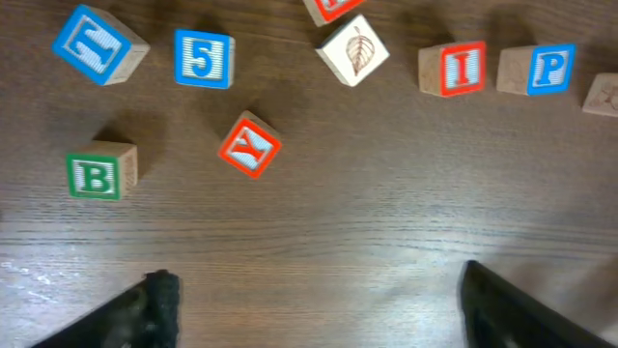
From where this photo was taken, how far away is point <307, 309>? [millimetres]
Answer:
291 mm or so.
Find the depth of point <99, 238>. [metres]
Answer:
0.240 m or so.
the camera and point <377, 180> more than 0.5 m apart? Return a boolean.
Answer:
False
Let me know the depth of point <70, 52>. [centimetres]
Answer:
16.9 cm or so.
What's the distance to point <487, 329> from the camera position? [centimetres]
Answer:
About 7.9 cm.
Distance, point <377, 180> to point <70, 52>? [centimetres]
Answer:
Straight line: 21.5 cm.
